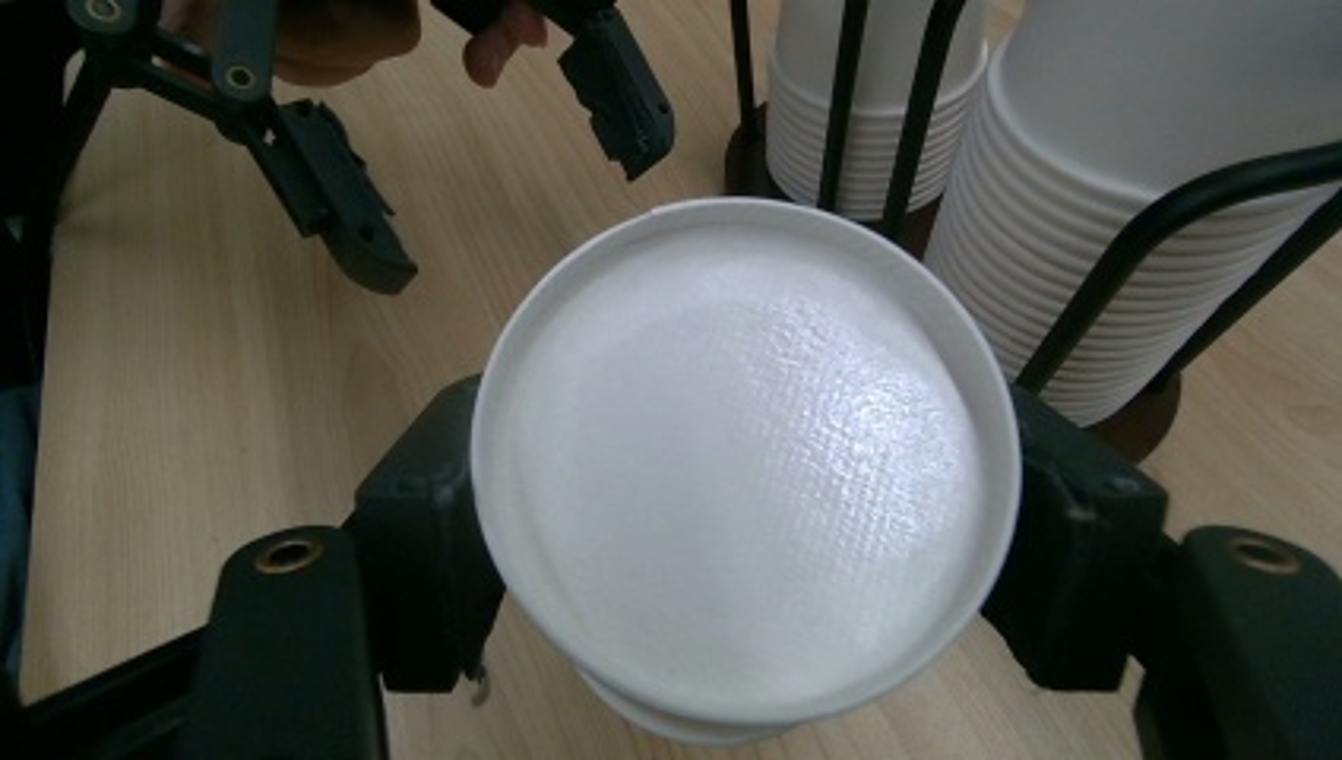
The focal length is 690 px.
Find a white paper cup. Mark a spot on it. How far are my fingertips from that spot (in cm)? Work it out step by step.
Where the fingertips would meet: at (723, 419), depth ~ 11.2 cm
White paper cup: at (745, 476), depth ~ 7.5 cm
Forward = object depth - fingertip depth = 7.5 - 11.2 = -3.7 cm
Right of the fingertips ~ -0.1 cm
Down from the fingertips ~ 0.4 cm
Total distance = sqrt(forward**2 + right**2 + down**2) = sqrt((-3.7)**2 + (-0.1)**2 + 0.4**2) = 3.7 cm
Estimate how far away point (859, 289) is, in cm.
8.1
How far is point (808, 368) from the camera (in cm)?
7.9
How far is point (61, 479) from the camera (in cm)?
25.5
